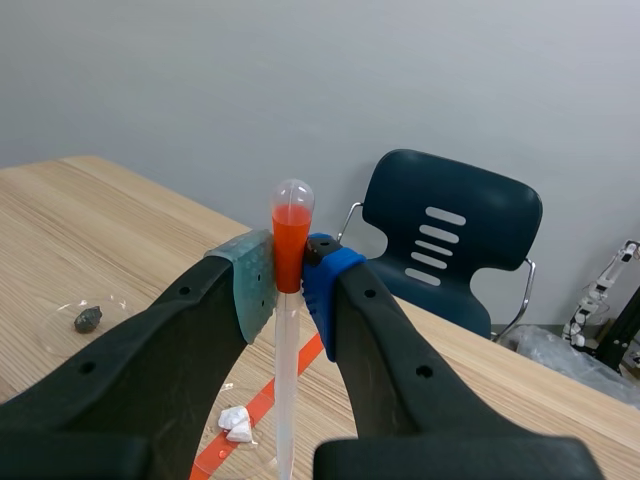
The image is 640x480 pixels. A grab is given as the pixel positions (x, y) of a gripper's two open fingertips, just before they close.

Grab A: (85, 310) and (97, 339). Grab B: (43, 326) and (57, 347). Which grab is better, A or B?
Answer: A

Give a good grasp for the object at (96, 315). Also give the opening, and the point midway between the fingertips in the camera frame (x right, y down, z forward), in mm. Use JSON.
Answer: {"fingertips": [[76, 310], [99, 342]], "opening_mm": 60, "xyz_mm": [-258, 95, 419]}

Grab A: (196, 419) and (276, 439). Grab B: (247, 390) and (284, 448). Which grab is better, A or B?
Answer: A

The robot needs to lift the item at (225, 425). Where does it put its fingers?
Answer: [[207, 436], [260, 423]]

